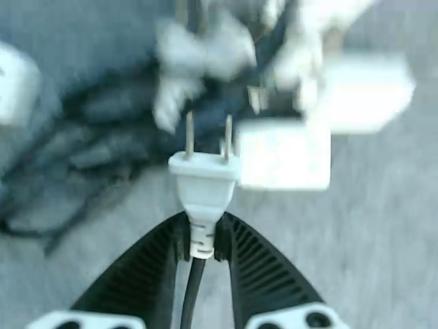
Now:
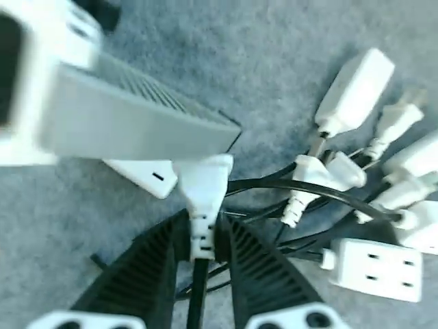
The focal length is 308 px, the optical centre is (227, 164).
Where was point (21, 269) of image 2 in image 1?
out of view
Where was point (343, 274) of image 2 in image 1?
[237, 154]
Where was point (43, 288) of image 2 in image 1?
out of view
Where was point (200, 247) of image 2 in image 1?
moved
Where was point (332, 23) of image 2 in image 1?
out of view
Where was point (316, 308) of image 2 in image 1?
on the gripper
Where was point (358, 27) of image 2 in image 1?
out of view
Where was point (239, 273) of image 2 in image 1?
on the gripper
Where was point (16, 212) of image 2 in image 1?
out of view
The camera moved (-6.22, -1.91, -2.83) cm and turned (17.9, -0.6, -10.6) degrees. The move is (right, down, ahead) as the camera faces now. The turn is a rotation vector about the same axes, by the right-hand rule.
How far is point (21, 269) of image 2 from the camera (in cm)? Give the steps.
Same point in image 1: out of view, so can't triangulate
Estimated depth ≈ 16.9 cm
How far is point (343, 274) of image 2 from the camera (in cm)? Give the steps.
Same point in image 1: (237, 154)
Lens distortion: small
Corrected for the turn = (237, 154) rotated by (-17.9, 0.6, 10.6) degrees = (233, 254)
Shift in x = 233 - 343 = -110 px
Pixels from centre = 233 - 227 = 6 px
Depth = (focal length × move right - pixels from centre × move ahead) / shift = (308 × (-6.22) - 6 × (-2.83)) / (-110) = (-1915.76 - (-16.98)) / (-110) = -1898.78 / (-110) = 17.3 cm
